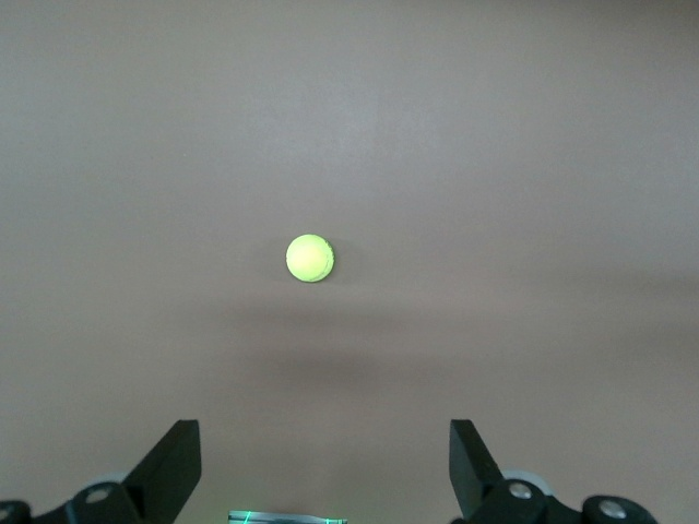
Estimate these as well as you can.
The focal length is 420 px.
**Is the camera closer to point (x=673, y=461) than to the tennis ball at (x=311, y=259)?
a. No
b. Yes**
a.

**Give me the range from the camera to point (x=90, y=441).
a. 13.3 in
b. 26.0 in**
b.

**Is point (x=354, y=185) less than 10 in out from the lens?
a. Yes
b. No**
b.

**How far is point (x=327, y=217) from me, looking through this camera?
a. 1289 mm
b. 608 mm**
b.

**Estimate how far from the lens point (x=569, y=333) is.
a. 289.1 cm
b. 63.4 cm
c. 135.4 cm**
b.

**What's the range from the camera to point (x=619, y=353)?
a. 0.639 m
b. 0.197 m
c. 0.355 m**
a.

